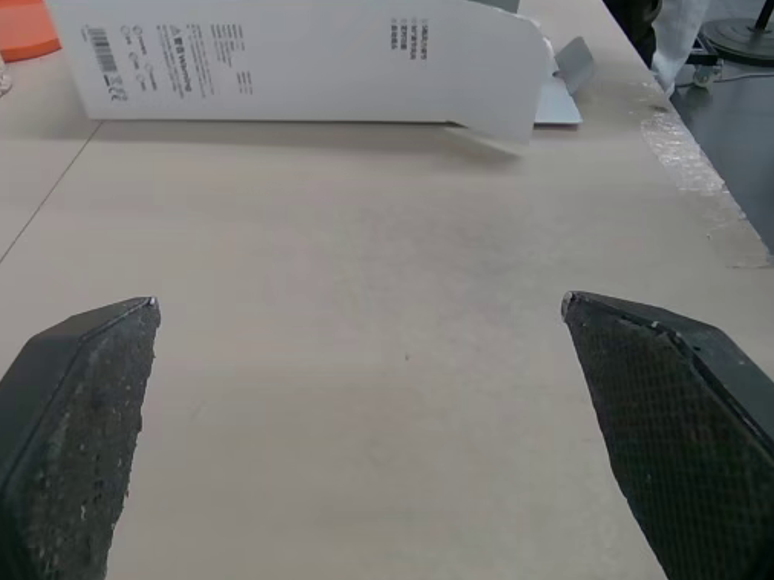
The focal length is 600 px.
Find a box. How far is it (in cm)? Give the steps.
Location: (259, 28)
Edge pixels: (46, 2), (542, 31)
Apparent size = √((542 − 46)² + (31 − 2)²) = 497 px
Actual size ≈ 30.9 cm
Distance = focal length × actual size ÷ apparent size = 600 × 30.9 ÷ 497 = 37.3 cm
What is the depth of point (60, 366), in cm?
6.9
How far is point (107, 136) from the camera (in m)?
0.424
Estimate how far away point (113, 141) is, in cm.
41.8
